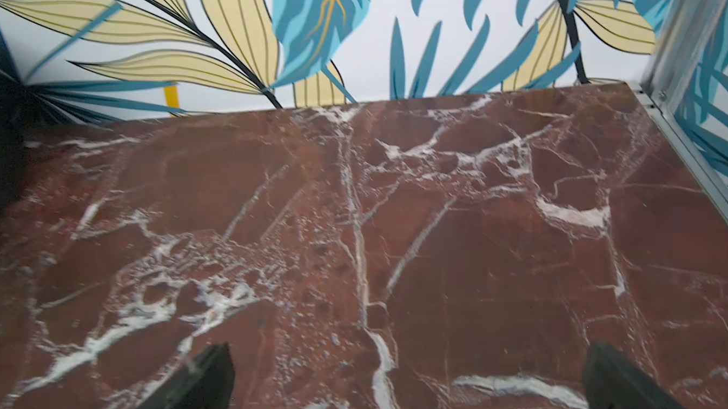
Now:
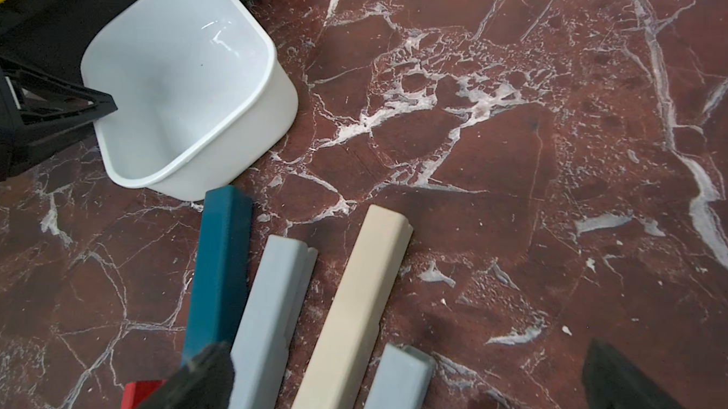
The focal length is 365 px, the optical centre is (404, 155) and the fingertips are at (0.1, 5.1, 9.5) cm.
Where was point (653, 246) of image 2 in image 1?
out of view
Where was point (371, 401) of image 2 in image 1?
out of view
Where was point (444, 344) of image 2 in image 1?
out of view
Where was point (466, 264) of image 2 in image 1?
out of view
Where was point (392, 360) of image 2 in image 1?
out of view
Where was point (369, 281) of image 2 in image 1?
out of view
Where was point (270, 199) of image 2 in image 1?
out of view
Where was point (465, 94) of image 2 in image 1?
[203, 299]
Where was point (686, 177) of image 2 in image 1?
[372, 351]
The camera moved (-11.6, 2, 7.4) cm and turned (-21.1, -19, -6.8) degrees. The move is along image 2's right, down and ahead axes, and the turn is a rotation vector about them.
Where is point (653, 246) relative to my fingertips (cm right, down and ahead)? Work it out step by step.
Same point in image 1: out of view, so can't triangulate
Estimated depth ≈ 22.2 cm
Right of the camera ≈ 15.2 cm
Down from the camera ≈ 5.2 cm
From the fingertips = (right, down, depth) - fingertips = (15.2, 5.2, 22.2) - (0.1, 5.1, 9.5) = (15.1, 0.1, 12.7) cm
If I closed now, would that point be between the fingertips? no
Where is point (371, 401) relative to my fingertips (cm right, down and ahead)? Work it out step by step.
Same point in image 1: out of view, so can't triangulate
Estimated depth ≈ 20.0 cm
Right of the camera ≈ -1.8 cm
Down from the camera ≈ 12.6 cm
From the fingertips = (right, down, depth) - fingertips = (-1.8, 12.6, 20.0) - (0.1, 5.1, 9.5) = (-1.9, 7.5, 10.5) cm
If I closed now, would that point be between the fingertips? no
